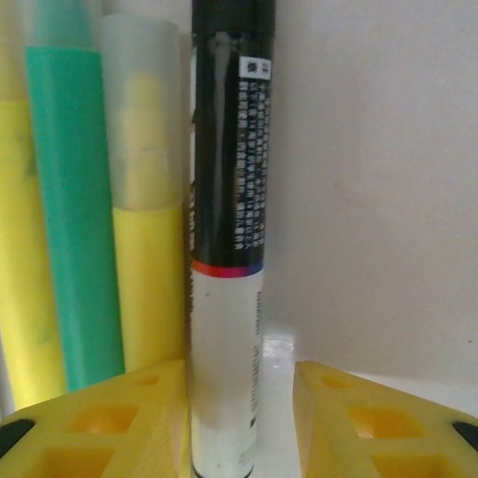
The vertical component of the black whiteboard pen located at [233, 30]'s offset from the gripper axis, in the wrist image, is 2.9 in up.
